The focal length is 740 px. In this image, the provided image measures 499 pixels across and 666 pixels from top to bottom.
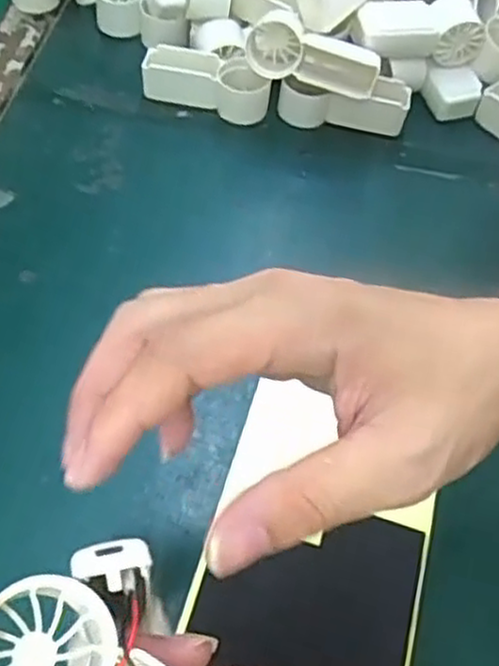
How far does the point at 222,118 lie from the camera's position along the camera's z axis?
539 millimetres

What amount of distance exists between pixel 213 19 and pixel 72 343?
27.8cm

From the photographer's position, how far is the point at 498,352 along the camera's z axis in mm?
239

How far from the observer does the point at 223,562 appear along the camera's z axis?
20.9cm

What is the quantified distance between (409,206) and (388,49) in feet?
0.371

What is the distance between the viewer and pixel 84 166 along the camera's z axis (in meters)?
0.507

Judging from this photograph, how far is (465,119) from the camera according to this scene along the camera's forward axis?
55.7cm

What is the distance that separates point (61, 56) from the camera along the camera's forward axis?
56.5 cm

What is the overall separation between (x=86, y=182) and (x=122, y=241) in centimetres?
5.6

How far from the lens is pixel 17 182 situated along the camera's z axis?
0.490 meters

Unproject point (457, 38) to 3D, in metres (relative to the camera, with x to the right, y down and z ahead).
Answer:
(0.145, -0.208, 0.522)

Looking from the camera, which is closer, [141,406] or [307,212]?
[141,406]

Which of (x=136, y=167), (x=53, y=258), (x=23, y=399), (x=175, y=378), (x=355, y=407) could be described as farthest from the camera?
(x=136, y=167)

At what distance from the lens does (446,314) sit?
244 mm

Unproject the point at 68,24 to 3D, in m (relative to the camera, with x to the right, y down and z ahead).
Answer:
(-0.147, -0.250, 0.589)

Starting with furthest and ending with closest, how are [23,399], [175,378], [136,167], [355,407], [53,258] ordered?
[136,167] → [53,258] → [23,399] → [355,407] → [175,378]

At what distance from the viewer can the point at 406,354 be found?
22.3cm

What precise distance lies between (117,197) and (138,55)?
0.487 ft

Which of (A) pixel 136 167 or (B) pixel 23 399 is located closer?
(B) pixel 23 399

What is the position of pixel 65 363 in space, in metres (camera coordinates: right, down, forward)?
(-0.109, 0.018, 0.430)

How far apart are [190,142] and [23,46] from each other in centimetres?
16.3

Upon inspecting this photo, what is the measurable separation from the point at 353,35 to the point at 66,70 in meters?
0.217

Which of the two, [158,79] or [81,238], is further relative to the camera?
[158,79]
